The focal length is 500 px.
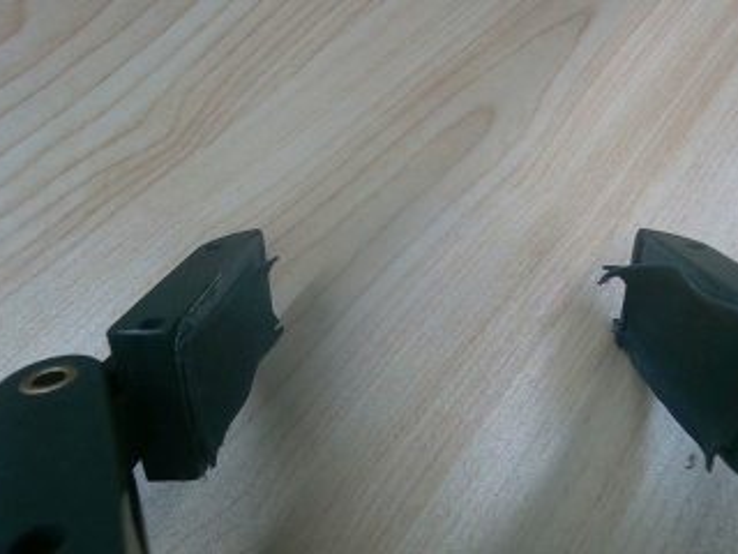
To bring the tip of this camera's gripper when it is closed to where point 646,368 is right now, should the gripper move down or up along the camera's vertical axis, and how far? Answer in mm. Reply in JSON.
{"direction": "down", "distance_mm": 21}

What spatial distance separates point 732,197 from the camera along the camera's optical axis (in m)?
0.113

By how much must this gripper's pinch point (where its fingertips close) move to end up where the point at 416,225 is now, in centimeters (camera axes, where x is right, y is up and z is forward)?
(-0.4, 0.7, 0.9)

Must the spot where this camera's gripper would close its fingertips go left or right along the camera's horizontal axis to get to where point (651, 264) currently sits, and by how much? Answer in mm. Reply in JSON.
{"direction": "right", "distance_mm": 35}

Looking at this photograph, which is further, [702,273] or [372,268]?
[372,268]

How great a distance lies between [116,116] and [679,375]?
14.1cm

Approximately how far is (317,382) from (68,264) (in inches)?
2.51

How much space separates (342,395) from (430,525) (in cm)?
2.9

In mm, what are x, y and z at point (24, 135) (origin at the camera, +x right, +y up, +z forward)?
(-87, 36, 134)

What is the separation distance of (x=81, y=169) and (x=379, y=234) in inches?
2.97

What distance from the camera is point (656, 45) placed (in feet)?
0.440

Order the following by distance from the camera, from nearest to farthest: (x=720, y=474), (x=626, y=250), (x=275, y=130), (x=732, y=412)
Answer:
(x=732, y=412) → (x=720, y=474) → (x=626, y=250) → (x=275, y=130)

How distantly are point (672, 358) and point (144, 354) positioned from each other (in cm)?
8.0

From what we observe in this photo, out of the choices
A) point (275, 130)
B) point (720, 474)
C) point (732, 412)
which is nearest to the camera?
point (732, 412)

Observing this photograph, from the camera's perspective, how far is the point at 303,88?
0.135m

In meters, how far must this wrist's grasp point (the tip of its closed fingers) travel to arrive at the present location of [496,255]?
0.015

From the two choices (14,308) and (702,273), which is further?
(14,308)

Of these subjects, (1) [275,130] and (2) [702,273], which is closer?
(2) [702,273]

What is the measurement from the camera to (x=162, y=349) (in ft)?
0.221

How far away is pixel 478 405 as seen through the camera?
98 mm

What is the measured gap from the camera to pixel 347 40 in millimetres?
142

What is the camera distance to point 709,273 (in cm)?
7.1

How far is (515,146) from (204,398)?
0.303 ft

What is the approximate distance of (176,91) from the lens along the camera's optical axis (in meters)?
0.137

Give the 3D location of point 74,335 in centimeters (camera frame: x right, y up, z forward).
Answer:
(-6.2, -1.2, 11.1)

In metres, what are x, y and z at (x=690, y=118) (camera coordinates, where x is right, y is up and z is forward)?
(0.084, 0.041, 0.123)

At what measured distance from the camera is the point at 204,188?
4.90 inches
